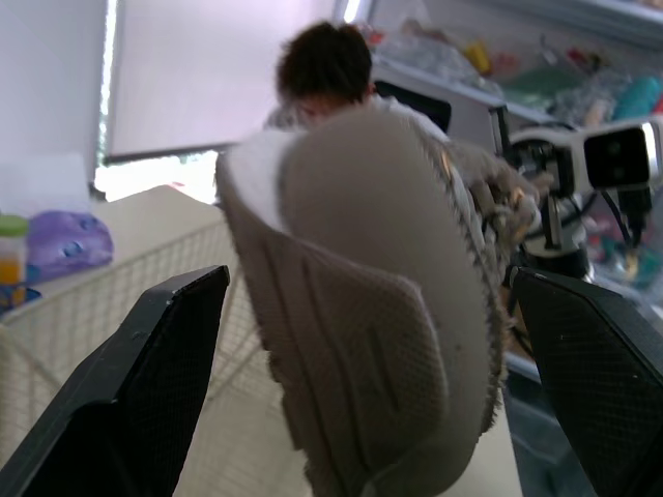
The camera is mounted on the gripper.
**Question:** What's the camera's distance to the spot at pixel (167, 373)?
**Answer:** 6.8cm

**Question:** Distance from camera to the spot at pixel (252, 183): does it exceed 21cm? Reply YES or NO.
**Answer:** NO

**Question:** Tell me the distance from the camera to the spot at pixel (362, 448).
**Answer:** 7.8cm

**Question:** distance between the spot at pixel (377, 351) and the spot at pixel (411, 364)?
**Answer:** 0.7cm

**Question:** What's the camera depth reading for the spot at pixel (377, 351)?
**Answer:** 7.5cm

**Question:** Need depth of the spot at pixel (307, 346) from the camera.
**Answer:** 7.9cm

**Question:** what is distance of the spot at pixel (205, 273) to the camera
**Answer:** 8.7cm

